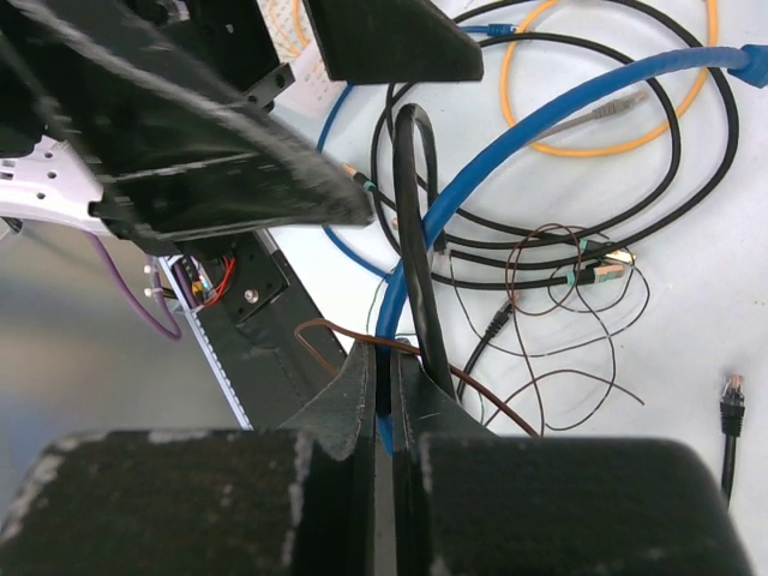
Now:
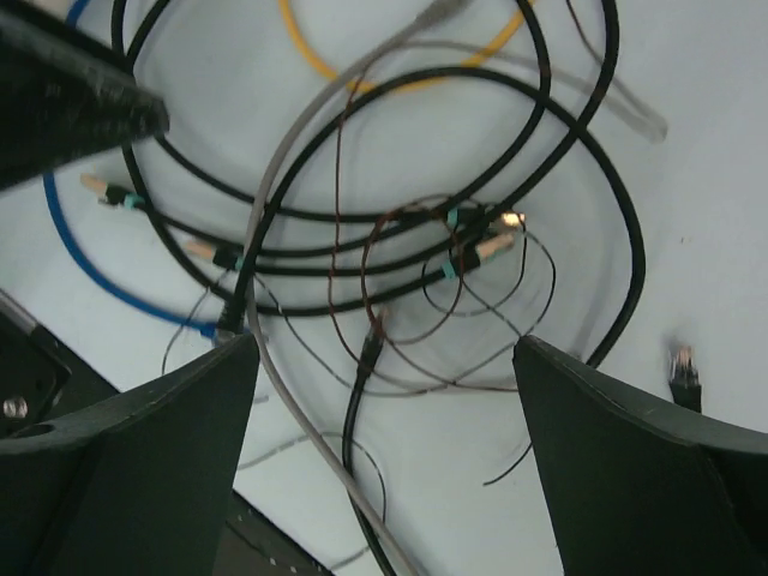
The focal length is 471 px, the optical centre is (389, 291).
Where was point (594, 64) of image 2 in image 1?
[715, 162]
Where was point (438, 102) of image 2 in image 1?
[592, 167]
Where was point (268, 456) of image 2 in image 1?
hidden
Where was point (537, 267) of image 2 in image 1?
[635, 293]
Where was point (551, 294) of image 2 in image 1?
[640, 314]
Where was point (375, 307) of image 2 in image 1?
[511, 291]
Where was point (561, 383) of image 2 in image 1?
on the gripper
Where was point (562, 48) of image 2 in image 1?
[693, 149]
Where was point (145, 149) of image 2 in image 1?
[384, 155]
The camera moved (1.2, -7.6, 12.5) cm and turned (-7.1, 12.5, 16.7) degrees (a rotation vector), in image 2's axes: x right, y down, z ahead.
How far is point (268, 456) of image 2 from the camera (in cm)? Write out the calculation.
In image 1: hidden, so can't triangulate
Estimated depth ≈ 29.6 cm
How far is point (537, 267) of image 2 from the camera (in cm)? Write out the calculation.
In image 1: (635, 293)
Lens distortion: small
With the camera's turn undone = (635, 293) rotated by (7.1, -12.5, -16.7) degrees = (503, 185)
Disparity in y = 185 - 267 = -82 px
Pixels from centre = 185 - 291 = -106 px
Depth = (focal length × move down - pixels from centre × move ahead) / disparity = (471 × (-7.6) - (-106) × 12.5) / (-82) = (-3579.6 - (-1325)) / (-82) = -2254.6 / (-82) = 27.5 cm
